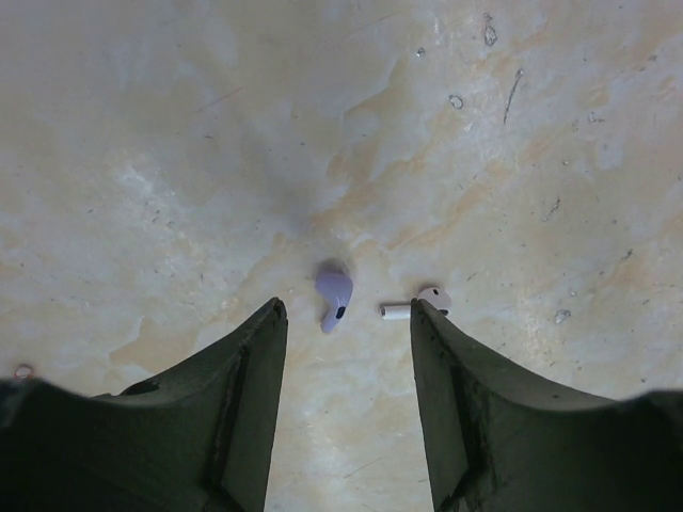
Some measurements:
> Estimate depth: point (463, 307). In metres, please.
0.203 m.
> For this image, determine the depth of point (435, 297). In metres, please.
0.193 m.
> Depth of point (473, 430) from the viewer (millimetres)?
74 mm.
